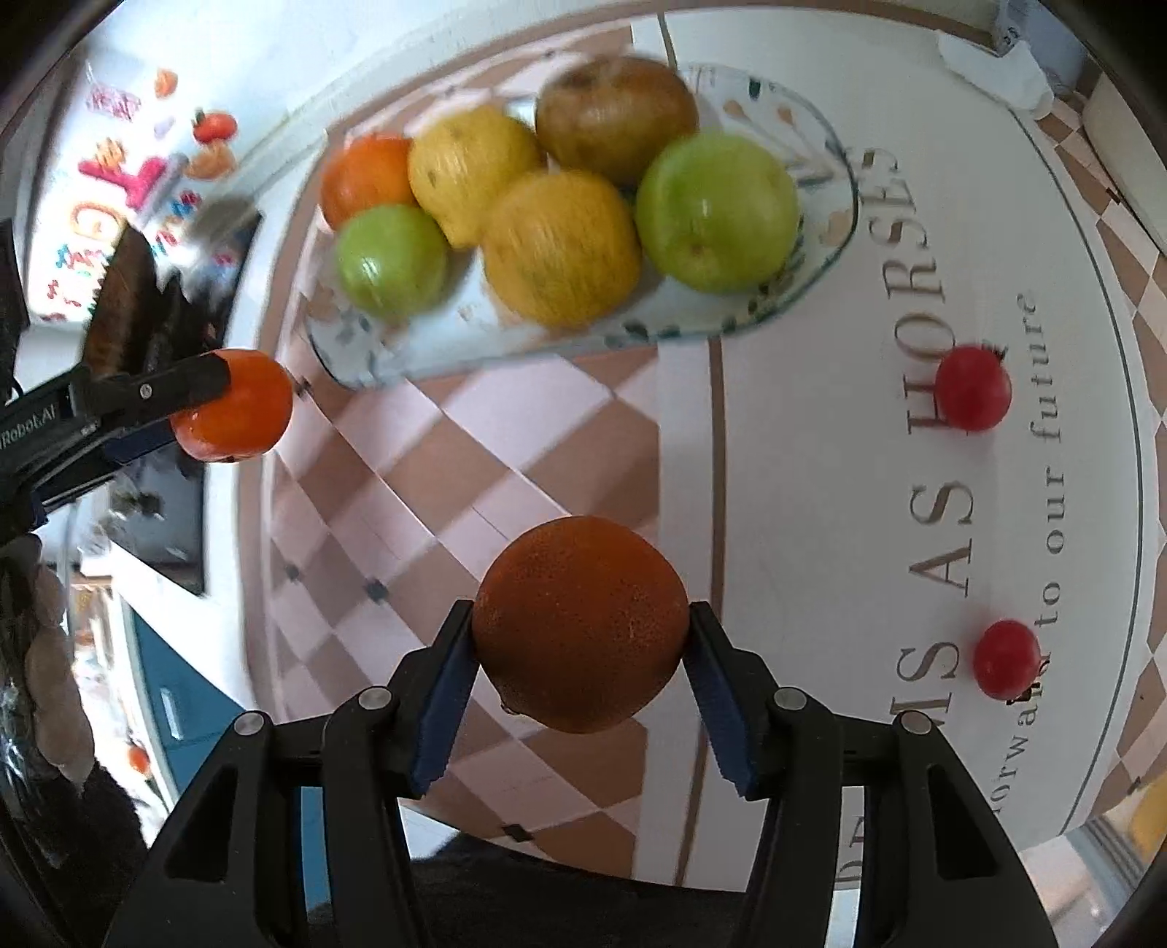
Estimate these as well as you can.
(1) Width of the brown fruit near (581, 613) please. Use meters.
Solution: 0.048 meters
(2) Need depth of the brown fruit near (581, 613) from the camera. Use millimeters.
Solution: 90 millimeters
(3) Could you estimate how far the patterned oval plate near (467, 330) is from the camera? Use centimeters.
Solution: 18.8 centimeters
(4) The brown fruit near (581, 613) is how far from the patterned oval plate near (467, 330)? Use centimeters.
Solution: 14.7 centimeters
